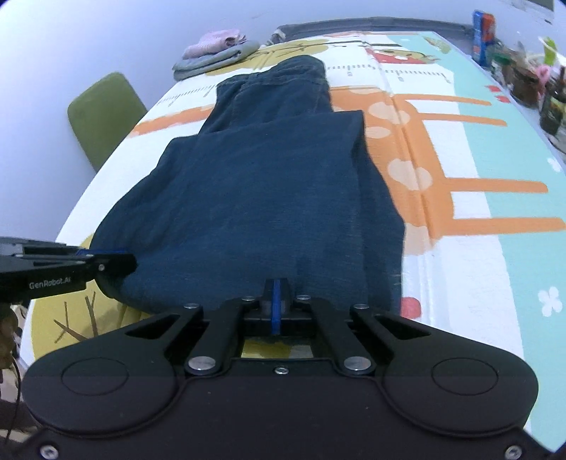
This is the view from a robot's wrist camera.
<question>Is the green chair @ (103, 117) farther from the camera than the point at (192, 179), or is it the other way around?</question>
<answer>the green chair @ (103, 117)</answer>
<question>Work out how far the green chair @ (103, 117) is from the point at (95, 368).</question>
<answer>146.5 centimetres</answer>
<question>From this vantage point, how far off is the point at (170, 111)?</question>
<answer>57.1 centimetres</answer>
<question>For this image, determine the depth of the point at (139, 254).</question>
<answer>23.0 centimetres</answer>
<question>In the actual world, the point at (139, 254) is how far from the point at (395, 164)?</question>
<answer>29.8 centimetres</answer>
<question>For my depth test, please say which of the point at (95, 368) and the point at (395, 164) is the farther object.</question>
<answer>the point at (395, 164)</answer>
